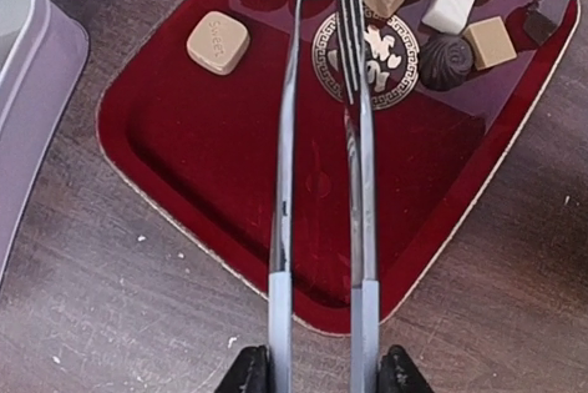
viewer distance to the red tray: 197 millimetres
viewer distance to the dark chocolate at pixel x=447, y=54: 195 millimetres
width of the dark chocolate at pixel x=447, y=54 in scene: 27 millimetres
